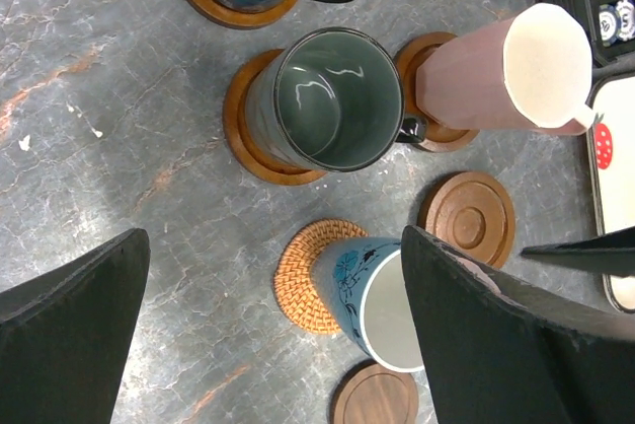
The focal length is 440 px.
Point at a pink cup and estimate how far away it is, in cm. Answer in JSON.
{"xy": [505, 78], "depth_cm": 28.1}
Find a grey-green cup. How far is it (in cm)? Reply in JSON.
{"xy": [326, 120], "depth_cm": 35.7}
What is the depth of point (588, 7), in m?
0.398
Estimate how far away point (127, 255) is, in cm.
12.7
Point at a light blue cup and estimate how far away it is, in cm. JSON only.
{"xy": [355, 272], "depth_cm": 28.0}
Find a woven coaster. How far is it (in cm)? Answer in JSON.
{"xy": [299, 302], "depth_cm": 36.8}
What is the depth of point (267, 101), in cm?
26.7
